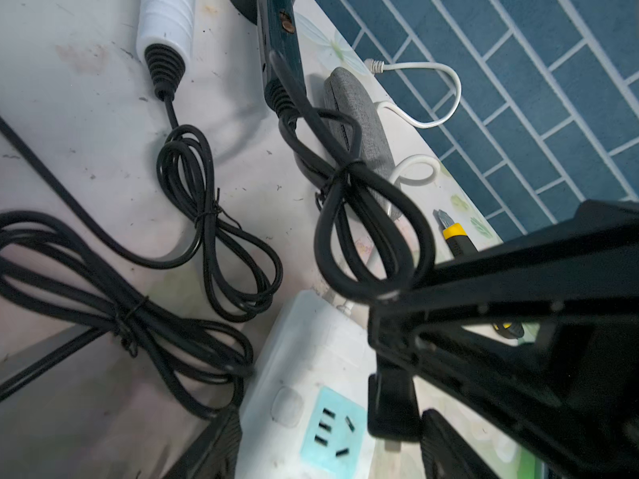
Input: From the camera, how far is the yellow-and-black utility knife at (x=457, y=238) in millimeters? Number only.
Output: 310
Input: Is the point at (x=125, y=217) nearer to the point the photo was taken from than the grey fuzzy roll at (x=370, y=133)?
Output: yes
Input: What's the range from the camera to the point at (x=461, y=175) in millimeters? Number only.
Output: 444
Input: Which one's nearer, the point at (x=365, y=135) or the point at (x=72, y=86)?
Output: point at (x=72, y=86)
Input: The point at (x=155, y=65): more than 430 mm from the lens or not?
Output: no
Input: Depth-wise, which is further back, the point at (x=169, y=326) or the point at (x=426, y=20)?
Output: point at (x=426, y=20)
